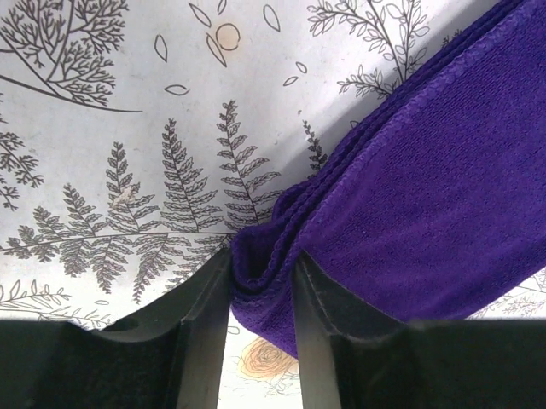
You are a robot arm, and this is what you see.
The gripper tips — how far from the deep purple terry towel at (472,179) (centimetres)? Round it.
About 10 cm.
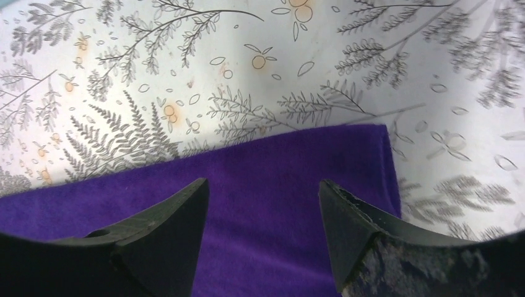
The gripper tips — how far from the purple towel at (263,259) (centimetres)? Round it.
About 7 cm.
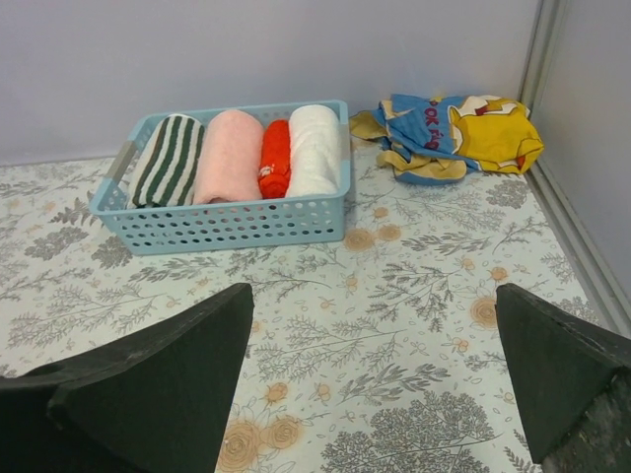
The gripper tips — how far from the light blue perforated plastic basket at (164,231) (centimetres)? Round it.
About 43 cm.
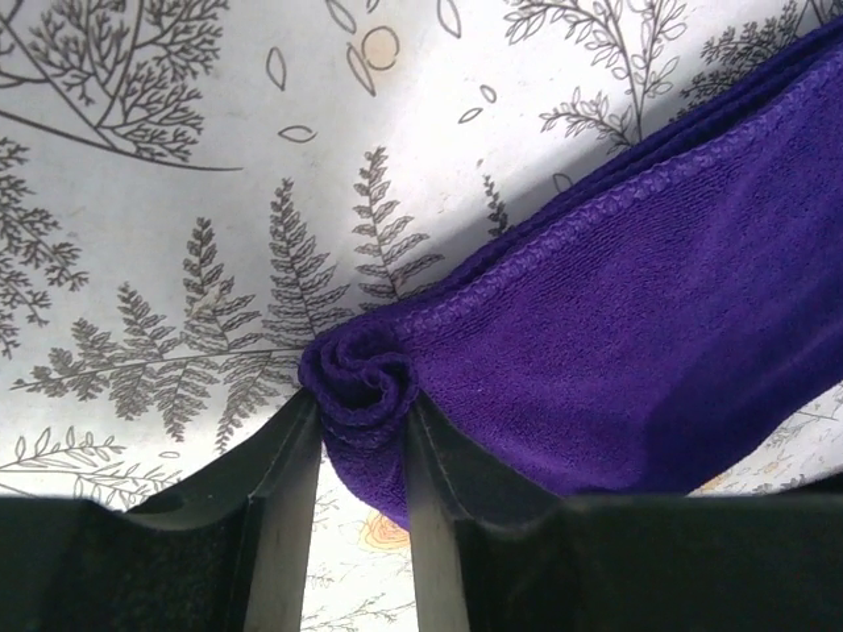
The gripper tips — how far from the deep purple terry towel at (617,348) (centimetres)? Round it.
About 8 cm.
